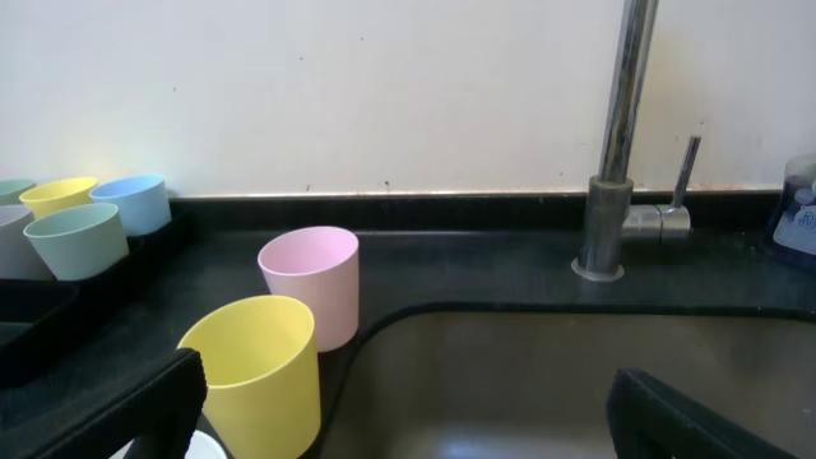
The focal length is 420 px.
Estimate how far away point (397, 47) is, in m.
0.422
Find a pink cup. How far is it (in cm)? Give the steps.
Location: (313, 283)
Edge pixels: (269, 288), (358, 288)
Size in the image = 358 - 269 = 89 px
Physical size ~ 6.4 cm
Distance from the camera = focal length * physical size / size in the image = 420 * 6.4 / 89 = 30.2 cm
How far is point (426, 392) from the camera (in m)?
0.319
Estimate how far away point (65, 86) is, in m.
0.474
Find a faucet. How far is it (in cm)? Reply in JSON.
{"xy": [617, 140], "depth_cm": 34.4}
